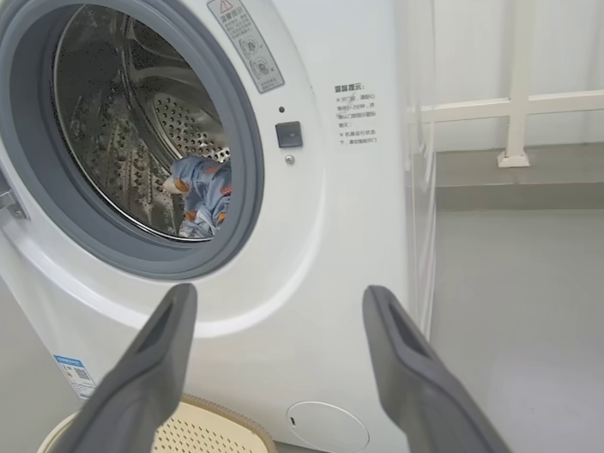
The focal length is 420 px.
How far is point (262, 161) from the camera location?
1.271 feet

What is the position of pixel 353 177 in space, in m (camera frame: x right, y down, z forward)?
(0.041, -0.041, 0.349)

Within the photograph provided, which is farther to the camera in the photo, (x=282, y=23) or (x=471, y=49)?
(x=471, y=49)

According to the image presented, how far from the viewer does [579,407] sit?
1.975 feet

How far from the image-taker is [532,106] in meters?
1.019

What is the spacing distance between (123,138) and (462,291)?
69.9cm

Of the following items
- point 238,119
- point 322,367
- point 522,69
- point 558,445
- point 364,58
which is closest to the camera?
point 364,58

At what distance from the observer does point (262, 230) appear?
42.7 centimetres

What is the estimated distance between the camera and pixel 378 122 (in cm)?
32.1

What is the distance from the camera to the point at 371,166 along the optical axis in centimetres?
34.0

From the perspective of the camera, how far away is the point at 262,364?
50.2cm

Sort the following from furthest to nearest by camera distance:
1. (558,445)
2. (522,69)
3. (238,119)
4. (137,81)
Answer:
(522,69), (137,81), (558,445), (238,119)

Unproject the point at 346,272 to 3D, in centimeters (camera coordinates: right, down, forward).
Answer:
(4.0, 4.3, 40.0)

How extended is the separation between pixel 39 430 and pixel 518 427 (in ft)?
2.503

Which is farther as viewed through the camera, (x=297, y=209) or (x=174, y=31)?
(x=297, y=209)

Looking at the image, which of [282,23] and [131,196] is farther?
[131,196]

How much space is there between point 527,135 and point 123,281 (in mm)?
1073

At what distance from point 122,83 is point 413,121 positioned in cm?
53.6

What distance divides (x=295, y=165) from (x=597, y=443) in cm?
53.8

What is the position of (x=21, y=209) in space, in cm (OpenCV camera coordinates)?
(-36.6, -2.2, 51.0)

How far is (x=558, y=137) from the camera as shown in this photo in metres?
1.134

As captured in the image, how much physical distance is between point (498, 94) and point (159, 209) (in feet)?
2.853

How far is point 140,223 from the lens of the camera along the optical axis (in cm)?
57.5
